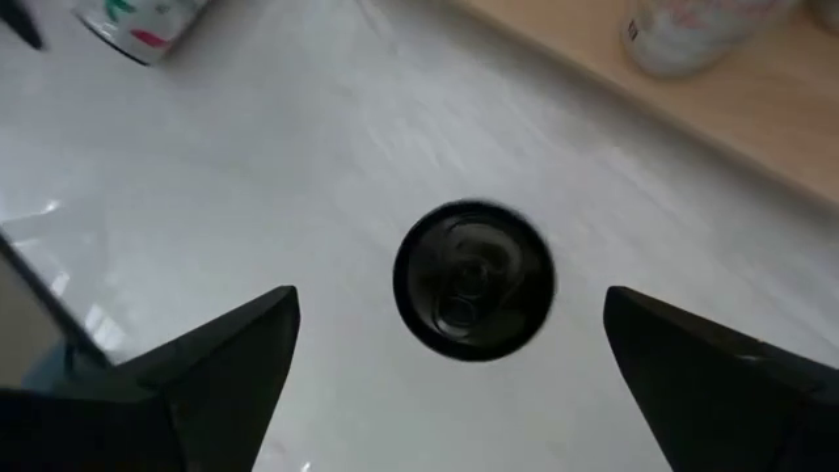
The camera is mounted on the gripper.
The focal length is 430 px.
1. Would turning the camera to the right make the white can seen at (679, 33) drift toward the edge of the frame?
No.
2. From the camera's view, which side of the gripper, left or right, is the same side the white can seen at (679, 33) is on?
Right.
